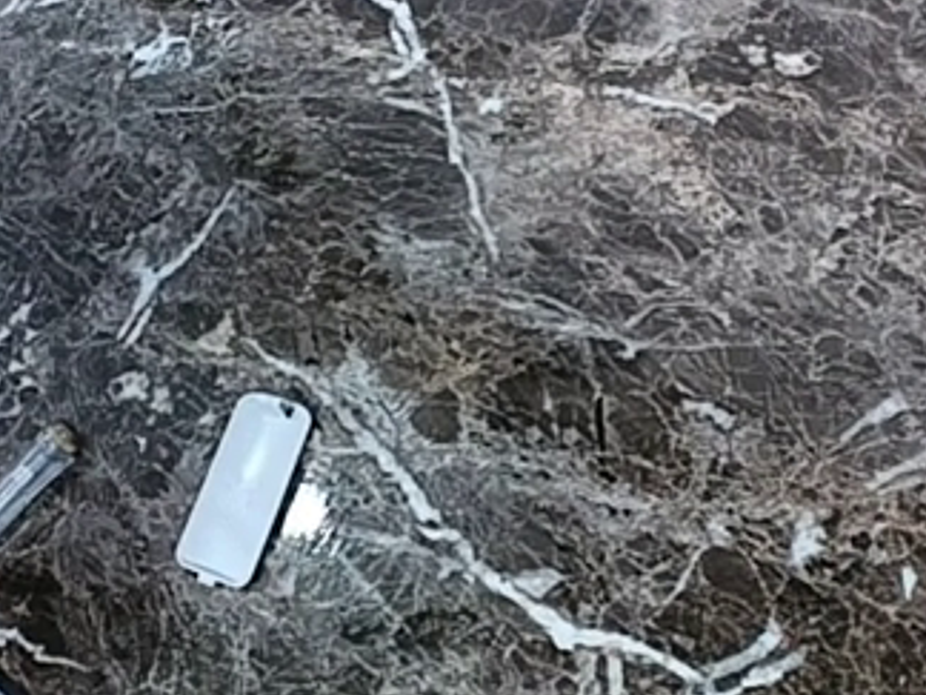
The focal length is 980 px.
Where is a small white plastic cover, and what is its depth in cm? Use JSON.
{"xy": [267, 430], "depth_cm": 30.4}
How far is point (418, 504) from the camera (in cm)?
28.1
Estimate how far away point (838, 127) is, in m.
0.295
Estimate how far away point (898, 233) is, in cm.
27.1
